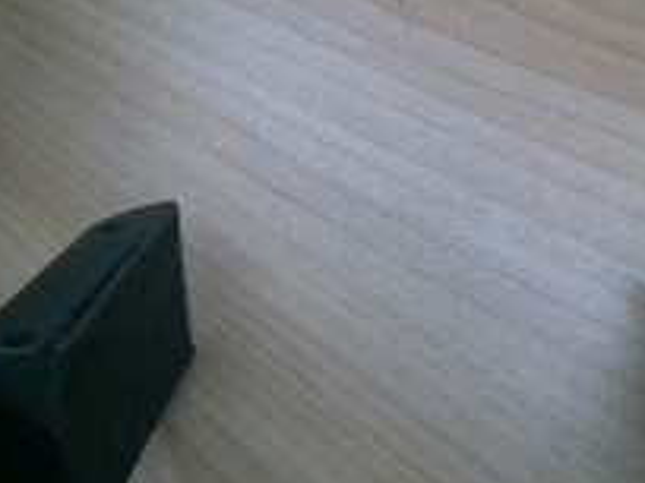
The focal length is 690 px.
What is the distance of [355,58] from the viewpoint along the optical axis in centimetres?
12.9

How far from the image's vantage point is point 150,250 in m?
0.081

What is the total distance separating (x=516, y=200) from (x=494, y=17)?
4.1 cm

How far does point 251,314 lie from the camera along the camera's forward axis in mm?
111

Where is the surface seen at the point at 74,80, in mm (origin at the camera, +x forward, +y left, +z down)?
(132, 46, -31)

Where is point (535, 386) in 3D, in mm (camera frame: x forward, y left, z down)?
(102, -32, 22)

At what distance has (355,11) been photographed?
0.134 metres

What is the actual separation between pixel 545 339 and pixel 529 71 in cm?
5.2

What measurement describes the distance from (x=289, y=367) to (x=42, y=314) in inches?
1.82

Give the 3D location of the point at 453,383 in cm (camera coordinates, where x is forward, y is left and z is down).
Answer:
(10.4, -2.0, 2.1)

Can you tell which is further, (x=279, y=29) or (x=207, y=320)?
(x=279, y=29)

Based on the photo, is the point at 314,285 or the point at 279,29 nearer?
the point at 314,285

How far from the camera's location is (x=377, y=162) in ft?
0.393

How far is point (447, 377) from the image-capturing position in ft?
0.341

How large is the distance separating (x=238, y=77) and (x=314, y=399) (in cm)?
6.2

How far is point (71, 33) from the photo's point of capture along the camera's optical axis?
0.137m

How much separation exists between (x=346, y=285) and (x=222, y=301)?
0.020 metres

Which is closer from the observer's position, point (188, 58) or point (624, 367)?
point (624, 367)

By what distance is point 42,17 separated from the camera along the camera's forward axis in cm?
13.9

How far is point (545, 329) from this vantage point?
0.106 metres

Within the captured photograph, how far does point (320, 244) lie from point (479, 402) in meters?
0.035
